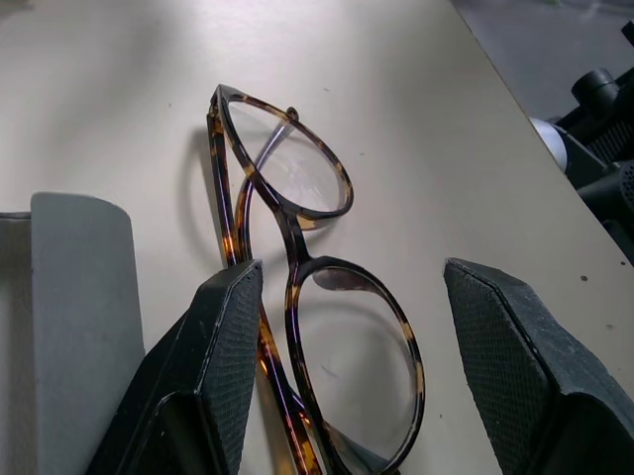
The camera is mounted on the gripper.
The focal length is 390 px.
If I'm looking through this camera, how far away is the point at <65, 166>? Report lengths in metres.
0.137

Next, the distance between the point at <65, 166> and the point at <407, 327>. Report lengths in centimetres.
13.0

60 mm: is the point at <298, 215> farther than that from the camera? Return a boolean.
True

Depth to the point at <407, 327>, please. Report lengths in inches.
4.8

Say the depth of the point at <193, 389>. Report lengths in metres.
0.060

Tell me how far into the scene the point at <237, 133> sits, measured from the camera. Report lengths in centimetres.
15.1

